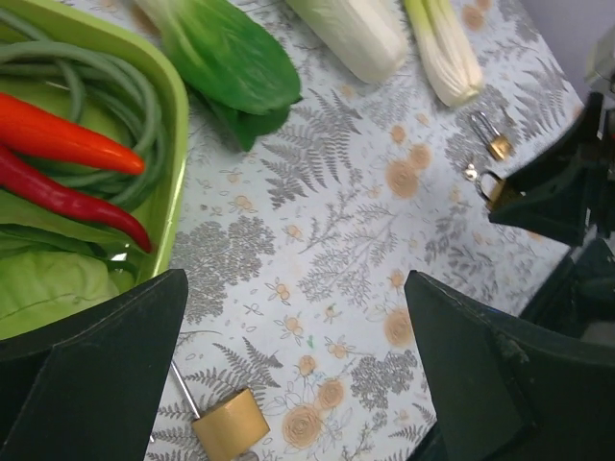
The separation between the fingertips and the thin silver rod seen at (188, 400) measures 24.2 cm.
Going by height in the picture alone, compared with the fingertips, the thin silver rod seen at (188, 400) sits lower.
